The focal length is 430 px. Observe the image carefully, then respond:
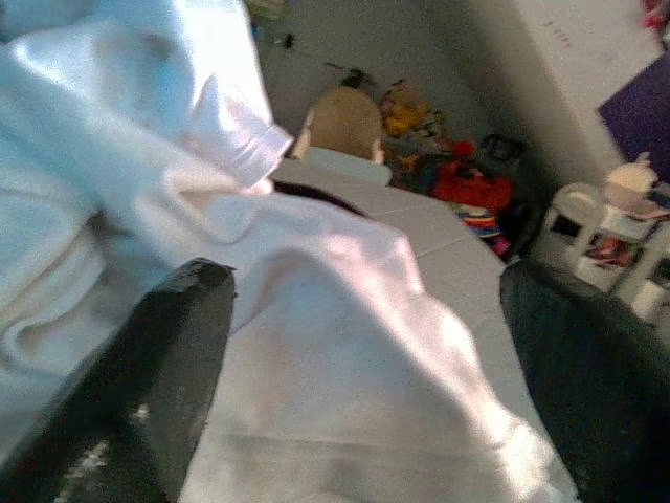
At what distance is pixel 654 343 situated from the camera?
0.223 feet

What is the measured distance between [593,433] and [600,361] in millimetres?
13

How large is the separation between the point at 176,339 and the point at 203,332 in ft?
0.042

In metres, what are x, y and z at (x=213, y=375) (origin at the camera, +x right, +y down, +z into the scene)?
(-0.025, 0.027, 0.087)

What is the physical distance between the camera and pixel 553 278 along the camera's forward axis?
0.298ft

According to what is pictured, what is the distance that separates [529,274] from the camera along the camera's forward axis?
9.5 cm

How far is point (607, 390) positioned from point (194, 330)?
7.0 centimetres

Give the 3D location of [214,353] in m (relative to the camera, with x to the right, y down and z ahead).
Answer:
(-0.025, 0.022, 0.087)

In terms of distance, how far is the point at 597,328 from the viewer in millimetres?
72

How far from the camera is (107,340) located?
0.069 meters

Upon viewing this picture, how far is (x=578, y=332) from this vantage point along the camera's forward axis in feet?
0.246

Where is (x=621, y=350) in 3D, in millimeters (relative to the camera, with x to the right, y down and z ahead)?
(45, 16, 66)

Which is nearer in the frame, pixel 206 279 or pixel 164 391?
pixel 164 391

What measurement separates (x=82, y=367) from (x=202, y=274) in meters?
0.031

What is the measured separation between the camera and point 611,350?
68 mm

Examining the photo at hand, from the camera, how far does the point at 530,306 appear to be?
0.293 feet

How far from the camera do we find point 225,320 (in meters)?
0.094
